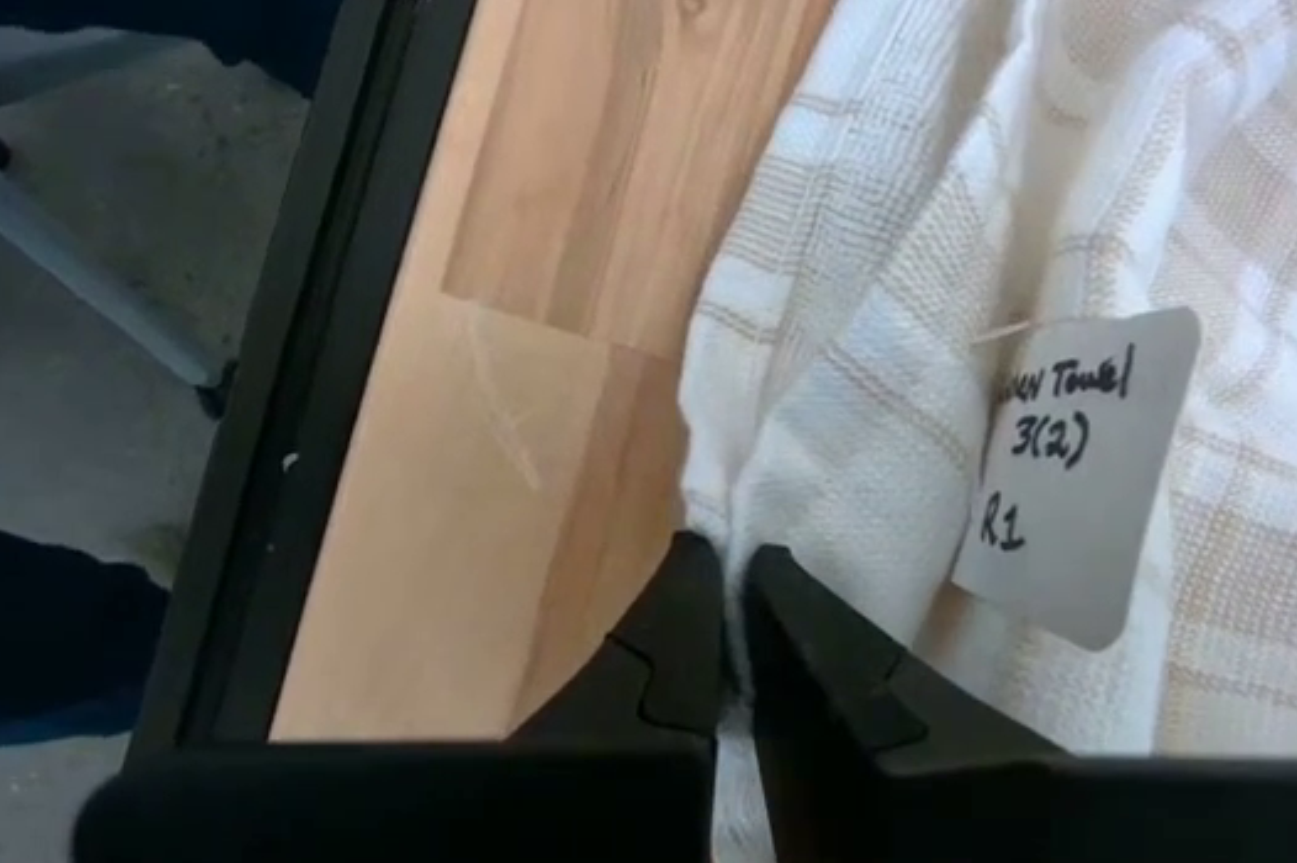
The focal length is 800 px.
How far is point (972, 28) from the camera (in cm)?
12.7
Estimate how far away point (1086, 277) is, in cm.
11.4
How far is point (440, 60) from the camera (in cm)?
13.1
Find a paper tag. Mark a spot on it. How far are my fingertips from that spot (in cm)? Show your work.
Where the fingertips would meet: pixel (734, 574), depth ~ 10.9 cm
Paper tag: pixel (1071, 479), depth ~ 10.2 cm
Ahead = object depth - fingertip depth = 10.2 - 10.9 = -0.7 cm
Right of the fingertips ~ 4.3 cm
Down from the fingertips ~ -1.3 cm
Total distance = sqrt(ahead**2 + right**2 + down**2) = sqrt((-0.7)**2 + 4.3**2 + (-1.3)**2) = 4.5 cm
